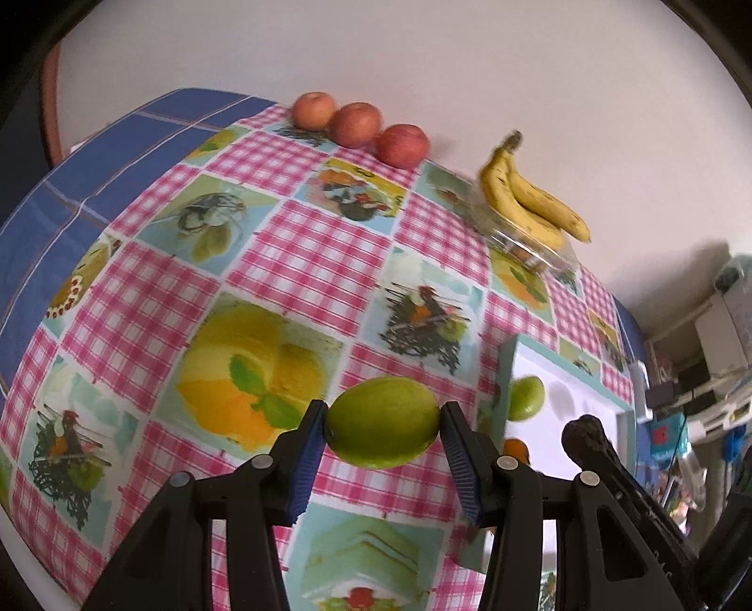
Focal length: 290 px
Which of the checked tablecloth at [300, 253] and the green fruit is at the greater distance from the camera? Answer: the checked tablecloth
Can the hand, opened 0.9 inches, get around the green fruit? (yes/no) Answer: no
